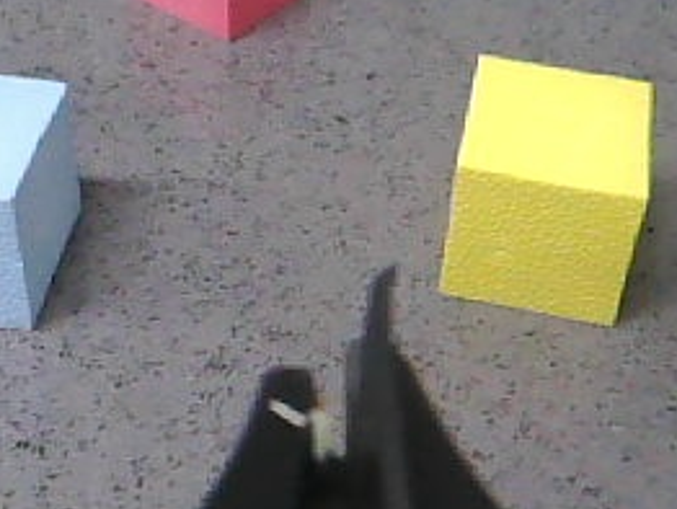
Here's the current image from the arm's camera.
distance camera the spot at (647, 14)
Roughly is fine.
Approx. 57 centimeters.
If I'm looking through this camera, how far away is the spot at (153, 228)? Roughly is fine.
Approx. 46 centimeters.
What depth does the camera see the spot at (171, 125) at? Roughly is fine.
Approx. 50 centimeters.
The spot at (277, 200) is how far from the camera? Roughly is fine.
Approx. 47 centimeters.
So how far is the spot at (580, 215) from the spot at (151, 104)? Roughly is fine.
Approx. 19 centimeters.
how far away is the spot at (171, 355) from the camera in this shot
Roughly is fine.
Approx. 42 centimeters.
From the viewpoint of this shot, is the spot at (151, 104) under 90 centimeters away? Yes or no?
Yes.
